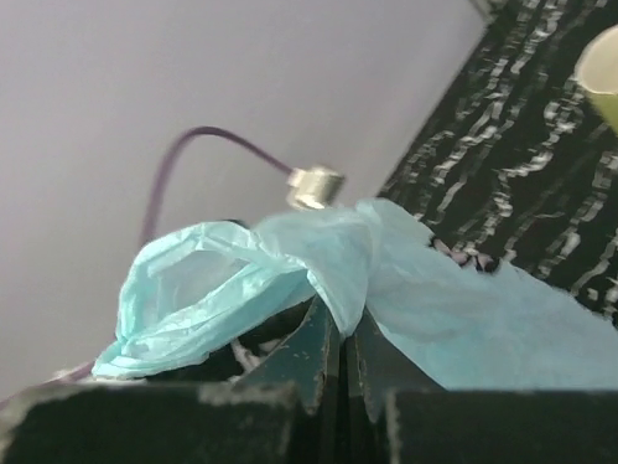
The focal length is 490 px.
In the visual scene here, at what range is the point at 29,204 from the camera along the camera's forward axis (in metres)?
0.660

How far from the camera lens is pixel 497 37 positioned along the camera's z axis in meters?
0.738

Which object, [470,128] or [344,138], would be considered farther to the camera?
[344,138]

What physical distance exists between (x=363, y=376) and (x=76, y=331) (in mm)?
765

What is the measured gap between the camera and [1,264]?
0.672 meters

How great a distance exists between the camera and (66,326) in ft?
2.423

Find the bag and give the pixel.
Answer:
[443, 299]

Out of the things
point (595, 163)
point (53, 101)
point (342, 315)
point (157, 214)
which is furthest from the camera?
point (157, 214)

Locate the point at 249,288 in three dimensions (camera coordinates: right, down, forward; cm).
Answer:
(-1.5, 1.4, 12.5)

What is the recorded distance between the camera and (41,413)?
0.034m

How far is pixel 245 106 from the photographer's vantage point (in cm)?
72.6

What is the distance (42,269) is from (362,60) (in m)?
0.561

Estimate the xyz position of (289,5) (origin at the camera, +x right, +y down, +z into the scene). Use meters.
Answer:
(-0.027, -0.320, 0.696)

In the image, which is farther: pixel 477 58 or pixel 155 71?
pixel 477 58

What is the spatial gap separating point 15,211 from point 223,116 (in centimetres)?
29.9

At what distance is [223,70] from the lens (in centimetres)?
69.4

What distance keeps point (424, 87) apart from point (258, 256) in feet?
2.557

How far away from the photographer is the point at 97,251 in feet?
2.354
